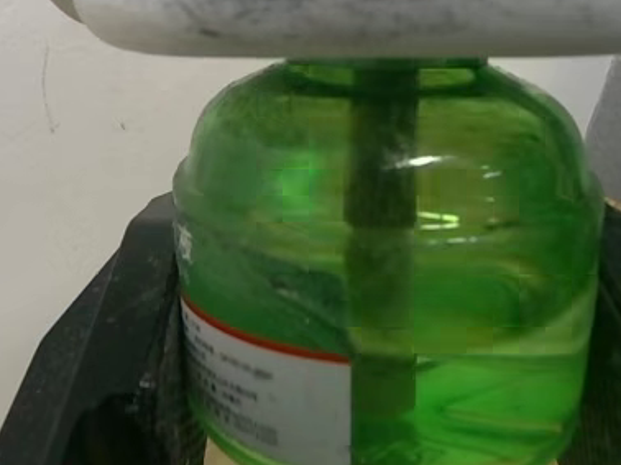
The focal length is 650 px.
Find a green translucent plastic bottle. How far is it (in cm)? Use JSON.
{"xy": [427, 275], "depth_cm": 5.8}
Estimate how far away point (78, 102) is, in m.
0.256
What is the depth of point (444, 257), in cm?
5.8
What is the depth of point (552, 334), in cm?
6.2
